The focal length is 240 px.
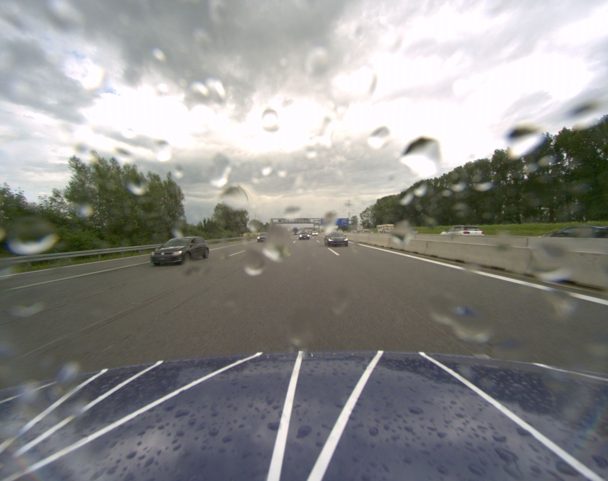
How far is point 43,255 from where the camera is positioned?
15.0 metres

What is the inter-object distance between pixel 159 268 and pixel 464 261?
14.3 m

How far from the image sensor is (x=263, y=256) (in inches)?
641

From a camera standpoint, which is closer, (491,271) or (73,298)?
(73,298)

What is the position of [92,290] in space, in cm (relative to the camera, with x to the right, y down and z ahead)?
(-676, 157, 749)

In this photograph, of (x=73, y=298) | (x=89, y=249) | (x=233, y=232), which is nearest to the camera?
(x=73, y=298)

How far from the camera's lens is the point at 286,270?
32.9 feet

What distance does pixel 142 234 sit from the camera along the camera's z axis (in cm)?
2380

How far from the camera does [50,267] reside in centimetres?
1294

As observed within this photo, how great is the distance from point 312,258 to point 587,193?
114755 millimetres

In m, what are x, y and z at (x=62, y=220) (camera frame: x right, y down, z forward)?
(-18.54, -1.54, 17.80)

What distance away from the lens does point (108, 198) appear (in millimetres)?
19976

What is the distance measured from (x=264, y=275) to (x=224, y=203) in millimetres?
51914

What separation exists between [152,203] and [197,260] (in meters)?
14.4

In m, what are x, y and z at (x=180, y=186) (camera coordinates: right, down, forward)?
(-15.31, -6.71, 28.91)

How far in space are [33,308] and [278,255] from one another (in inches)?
461

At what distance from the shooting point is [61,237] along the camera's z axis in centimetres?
1608

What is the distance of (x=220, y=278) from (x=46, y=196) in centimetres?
1966

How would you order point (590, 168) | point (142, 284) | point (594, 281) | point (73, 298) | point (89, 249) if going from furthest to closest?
point (590, 168) → point (89, 249) → point (142, 284) → point (73, 298) → point (594, 281)

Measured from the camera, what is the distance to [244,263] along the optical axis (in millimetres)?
12998

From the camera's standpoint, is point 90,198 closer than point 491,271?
No

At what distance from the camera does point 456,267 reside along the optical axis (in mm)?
10022

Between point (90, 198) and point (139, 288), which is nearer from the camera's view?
point (139, 288)
